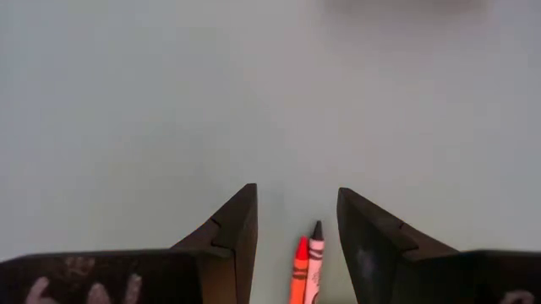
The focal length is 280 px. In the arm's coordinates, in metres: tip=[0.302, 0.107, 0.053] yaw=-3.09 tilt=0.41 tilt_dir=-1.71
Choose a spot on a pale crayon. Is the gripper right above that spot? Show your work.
Pale crayon: at (315, 252)
Spot straight below the gripper: (284, 188)
Offset right in the picture ≈ 0.018 m
Offset up in the picture ≈ -0.037 m
Picture right, in the arm's axes = (cos(yaw), sin(yaw)) = (cos(-3.09), sin(-3.09)) = (-0.999, -0.052)
Picture up, in the arm's axes = (-sin(yaw), cos(yaw)) = (0.052, -0.999)
Move = offset right * picture right + offset up * picture up = 0.018 * (-0.999, -0.052) + (-0.037) * (0.052, -0.999) = (-0.020, 0.036) m
New position = tip + move = (0.302, 0.107) + (-0.020, 0.036) = (0.282, 0.143) m
Distance to move = sqrt((-0.020)^2 + 0.036^2) = 0.041 m
Lined up (within 0.02 m)? 0.041 >= 0.02, so no
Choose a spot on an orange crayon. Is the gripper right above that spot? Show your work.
Orange crayon: at (301, 269)
Spot straight below the gripper: (284, 188)
Offset right in the picture ≈ 0.010 m
Offset up in the picture ≈ -0.047 m
Picture right, in the arm's axes = (cos(yaw), sin(yaw)) = (cos(-3.09), sin(-3.09)) = (-0.999, -0.052)
Picture up, in the arm's axes = (-sin(yaw), cos(yaw)) = (0.052, -0.999)
Move = offset right * picture right + offset up * picture up = 0.010 * (-0.999, -0.052) + (-0.047) * (0.052, -0.999) = (-0.012, 0.046) m
New position = tip + move = (0.302, 0.107) + (-0.012, 0.046) = (0.290, 0.153) m
Distance to move = sqrt((-0.012)^2 + 0.046^2) = 0.048 m
Lined up (within 0.02 m)? 0.048 >= 0.02, so no
